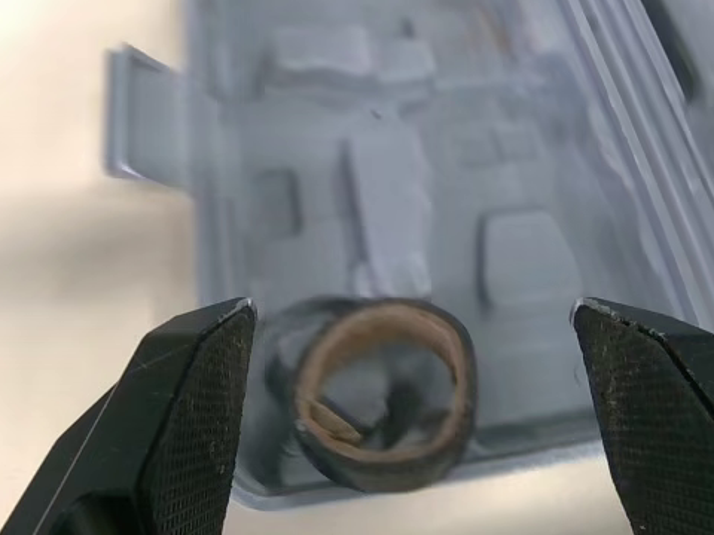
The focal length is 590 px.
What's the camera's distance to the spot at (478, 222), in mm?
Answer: 163
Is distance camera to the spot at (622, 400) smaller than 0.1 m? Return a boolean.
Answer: True
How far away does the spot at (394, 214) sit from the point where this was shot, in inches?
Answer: 6.3
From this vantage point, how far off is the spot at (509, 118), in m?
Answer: 0.178
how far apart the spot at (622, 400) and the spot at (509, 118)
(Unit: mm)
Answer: 114
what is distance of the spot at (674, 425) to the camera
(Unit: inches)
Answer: 2.8
